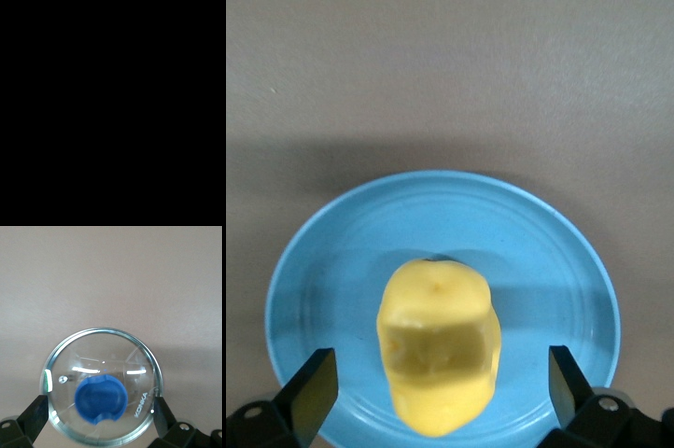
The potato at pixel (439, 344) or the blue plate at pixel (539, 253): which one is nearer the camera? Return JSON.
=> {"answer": "potato"}
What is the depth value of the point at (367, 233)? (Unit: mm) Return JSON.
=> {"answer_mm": 215}
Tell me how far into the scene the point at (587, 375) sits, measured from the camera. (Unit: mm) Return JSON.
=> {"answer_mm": 214}
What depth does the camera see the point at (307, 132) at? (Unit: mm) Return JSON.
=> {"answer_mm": 211}
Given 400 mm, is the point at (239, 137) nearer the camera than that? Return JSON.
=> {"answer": true}
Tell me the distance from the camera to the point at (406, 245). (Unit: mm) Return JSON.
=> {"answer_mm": 216}
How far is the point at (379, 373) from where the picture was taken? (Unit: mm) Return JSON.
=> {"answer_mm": 239}
